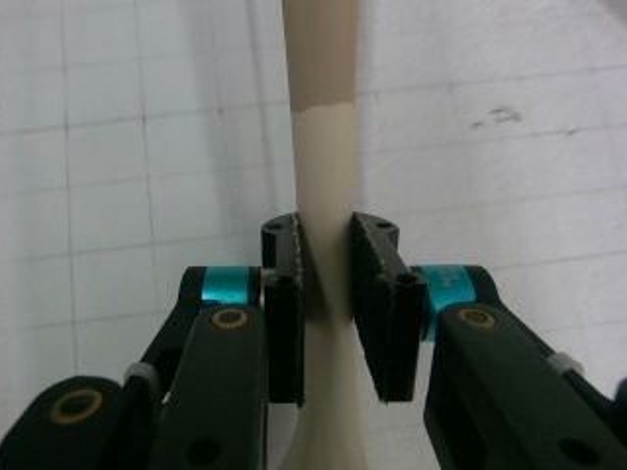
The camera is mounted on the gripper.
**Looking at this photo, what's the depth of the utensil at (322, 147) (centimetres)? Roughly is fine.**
9 centimetres

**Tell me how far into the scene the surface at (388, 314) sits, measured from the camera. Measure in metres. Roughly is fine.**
0.07 metres

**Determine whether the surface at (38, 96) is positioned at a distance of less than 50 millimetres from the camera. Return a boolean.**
false

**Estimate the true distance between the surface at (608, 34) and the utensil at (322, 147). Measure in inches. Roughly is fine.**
5 inches

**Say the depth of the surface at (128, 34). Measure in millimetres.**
130 millimetres

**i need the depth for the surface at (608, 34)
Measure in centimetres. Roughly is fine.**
15 centimetres

